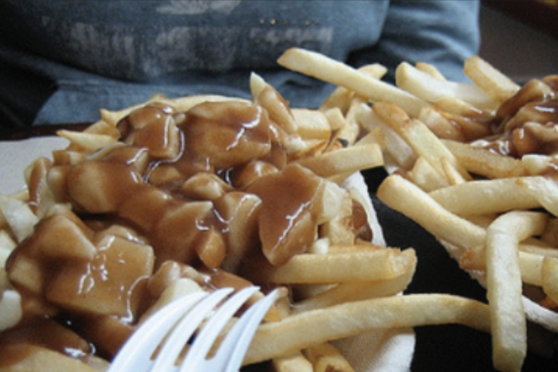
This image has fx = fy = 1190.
Prompt: Calculate the distance from the point at 292,252 to the french fry located at 365,320. (Unit: centimetres) Format: JSON
Response: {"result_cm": 3.7}

Prompt: Calculate the distance from the point at 332,230 to the point at 108,323. (Unit: centimetres) Format: JSON
Response: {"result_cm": 8.6}

Prompt: depth from camera for the french fry located at 365,320
(Unit: centimetres) Format: JSON
Response: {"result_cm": 35.4}

Prompt: Depth of the point at 112,206 from the viewer (centimetres)? Format: JSON
Response: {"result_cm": 37.6}

Prompt: I need to know: is the point at 292,252 over 70cm from the camera? Format: JSON
Response: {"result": false}

Prompt: what is distance of the point at 108,323 to the camera
(Unit: centimetres) Format: JSON
Response: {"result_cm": 34.5}

Prompt: Say the depth of the point at 332,230. (Unit: centimetres) Format: JSON
Response: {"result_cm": 39.6}

